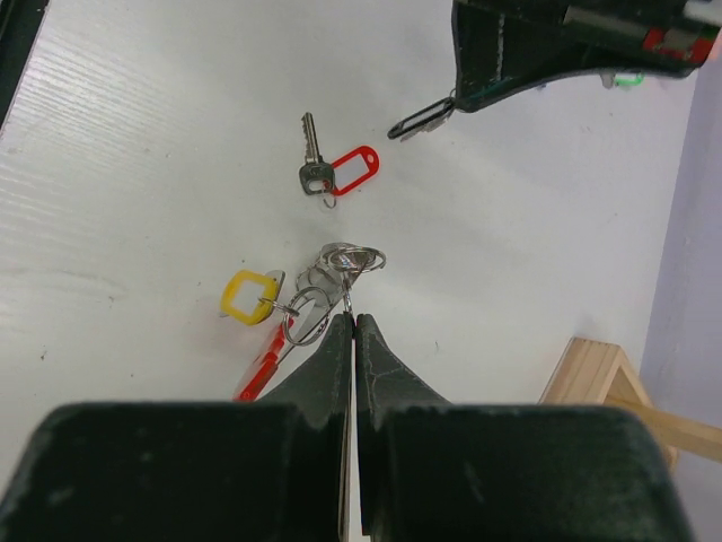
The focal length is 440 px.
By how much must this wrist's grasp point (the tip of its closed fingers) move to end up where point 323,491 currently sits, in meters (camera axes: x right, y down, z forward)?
(-0.003, 0.012, -0.093)

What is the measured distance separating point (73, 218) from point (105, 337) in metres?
0.062

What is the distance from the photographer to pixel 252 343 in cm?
27.1

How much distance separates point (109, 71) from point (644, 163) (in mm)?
595

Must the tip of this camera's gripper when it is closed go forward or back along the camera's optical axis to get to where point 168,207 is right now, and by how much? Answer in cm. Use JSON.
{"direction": "forward", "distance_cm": 9.0}

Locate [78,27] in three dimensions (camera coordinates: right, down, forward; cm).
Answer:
(-13.7, -11.8, 21.1)

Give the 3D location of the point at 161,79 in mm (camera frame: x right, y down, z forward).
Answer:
(-106, -103, 233)

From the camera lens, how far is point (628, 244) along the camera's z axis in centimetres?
54.5

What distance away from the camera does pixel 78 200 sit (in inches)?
8.47

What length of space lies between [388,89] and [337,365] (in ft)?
0.885

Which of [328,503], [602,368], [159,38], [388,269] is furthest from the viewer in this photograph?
[602,368]

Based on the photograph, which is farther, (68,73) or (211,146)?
(211,146)

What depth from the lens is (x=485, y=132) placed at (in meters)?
0.381

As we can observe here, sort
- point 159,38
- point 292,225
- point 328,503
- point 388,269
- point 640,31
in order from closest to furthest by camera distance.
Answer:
point 328,503 → point 640,31 → point 159,38 → point 292,225 → point 388,269

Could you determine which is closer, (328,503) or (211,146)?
(328,503)

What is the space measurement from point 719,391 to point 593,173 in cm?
31.9

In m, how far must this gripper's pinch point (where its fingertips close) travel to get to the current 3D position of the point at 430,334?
0.219

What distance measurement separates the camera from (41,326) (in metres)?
0.210

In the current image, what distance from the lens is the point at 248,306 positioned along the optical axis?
26.8cm

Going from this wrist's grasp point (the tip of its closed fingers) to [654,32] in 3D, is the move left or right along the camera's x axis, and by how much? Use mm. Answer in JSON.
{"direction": "right", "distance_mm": 101}

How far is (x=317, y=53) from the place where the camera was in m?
0.284

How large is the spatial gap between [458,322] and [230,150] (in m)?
0.230

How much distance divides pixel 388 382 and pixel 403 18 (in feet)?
1.030

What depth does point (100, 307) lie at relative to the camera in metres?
0.224

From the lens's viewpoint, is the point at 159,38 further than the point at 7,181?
Yes

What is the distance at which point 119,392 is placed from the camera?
0.231m

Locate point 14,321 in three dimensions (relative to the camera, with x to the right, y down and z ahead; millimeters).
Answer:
(-162, 23, 204)
